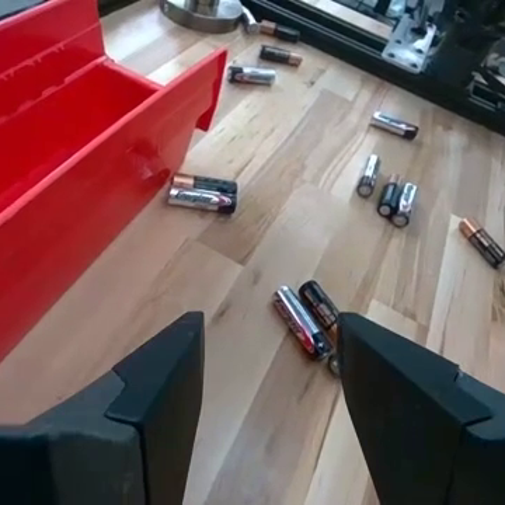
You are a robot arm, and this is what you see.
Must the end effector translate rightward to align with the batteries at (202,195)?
nope
